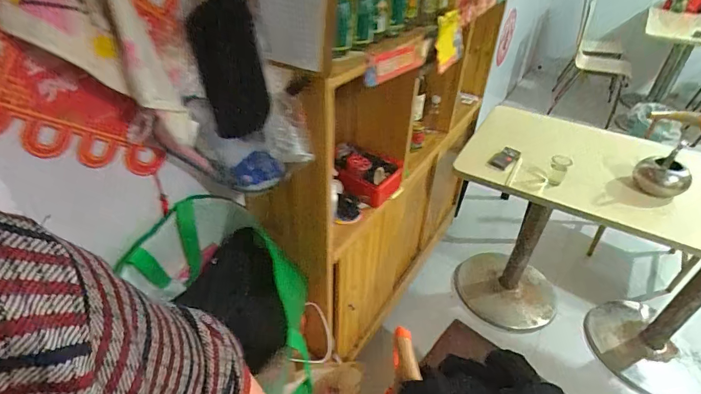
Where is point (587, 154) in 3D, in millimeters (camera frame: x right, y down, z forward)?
(800, -143, 1303)

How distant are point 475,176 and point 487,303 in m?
0.749

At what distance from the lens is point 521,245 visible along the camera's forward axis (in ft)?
5.341

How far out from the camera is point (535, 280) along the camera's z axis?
1748mm

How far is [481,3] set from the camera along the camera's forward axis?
42.97 inches

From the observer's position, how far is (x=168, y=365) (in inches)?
9.90

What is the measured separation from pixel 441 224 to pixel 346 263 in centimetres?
101.7

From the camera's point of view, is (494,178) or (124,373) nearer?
(124,373)

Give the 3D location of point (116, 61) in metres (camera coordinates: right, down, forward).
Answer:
(-0.309, -0.180, 0.511)

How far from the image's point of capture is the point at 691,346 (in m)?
1.564

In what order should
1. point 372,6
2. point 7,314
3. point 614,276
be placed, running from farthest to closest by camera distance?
point 614,276 → point 372,6 → point 7,314

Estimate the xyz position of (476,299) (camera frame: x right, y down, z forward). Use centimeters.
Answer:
(56.9, 46.3, 174.0)

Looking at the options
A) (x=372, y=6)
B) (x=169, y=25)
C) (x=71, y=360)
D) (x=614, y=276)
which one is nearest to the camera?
(x=71, y=360)

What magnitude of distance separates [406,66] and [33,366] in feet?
2.549

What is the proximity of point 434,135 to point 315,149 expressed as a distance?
65.4 centimetres

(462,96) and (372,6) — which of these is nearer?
(372,6)

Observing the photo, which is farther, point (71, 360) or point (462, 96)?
point (462, 96)

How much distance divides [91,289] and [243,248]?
0.676 meters

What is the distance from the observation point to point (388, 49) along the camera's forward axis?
2.444ft

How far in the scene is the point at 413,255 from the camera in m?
1.629

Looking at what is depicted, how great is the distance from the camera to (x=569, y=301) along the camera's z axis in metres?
1.722

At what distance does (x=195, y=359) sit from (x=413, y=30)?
0.770 metres

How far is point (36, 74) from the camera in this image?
484 mm
